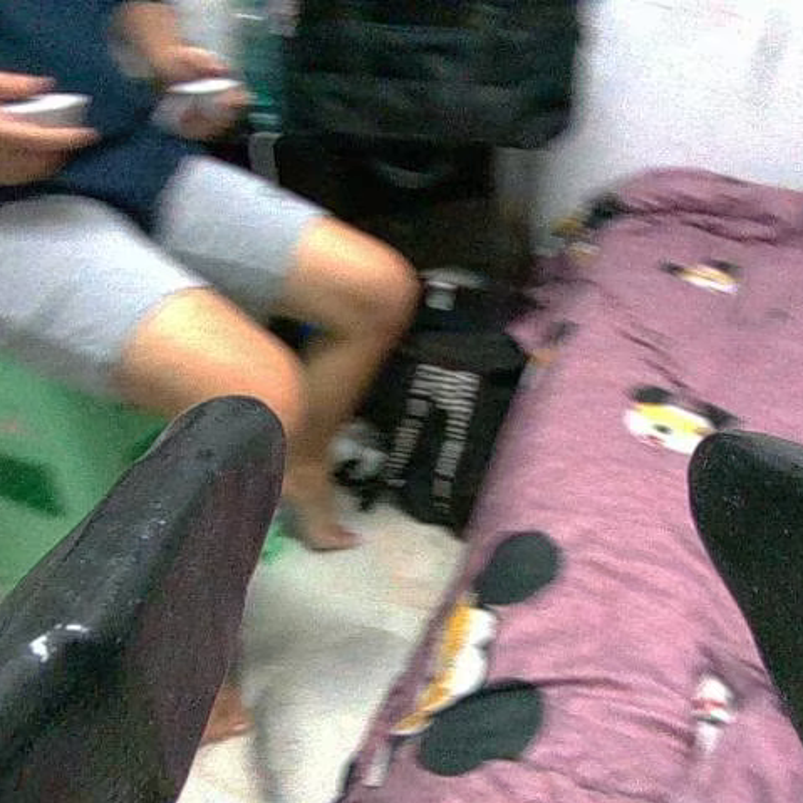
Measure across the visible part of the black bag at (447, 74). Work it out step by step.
True span ≈ 43.6 cm
Opposite edges: (287, 74), (572, 74)
Span in pixels = 572 − 287 = 285 px
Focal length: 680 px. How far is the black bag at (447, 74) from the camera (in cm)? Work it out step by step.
Depth = focal length × true span / span in pixels = 680 × 43.6 / 285 = 104.0 cm
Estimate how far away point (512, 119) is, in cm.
97.1
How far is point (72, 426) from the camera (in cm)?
80.1
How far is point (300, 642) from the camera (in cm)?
101.6
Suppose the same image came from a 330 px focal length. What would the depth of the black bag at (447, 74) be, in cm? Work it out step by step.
Depth = focal length × true span / span in pixels = 330 × 43.6 / 285 = 50.5 cm
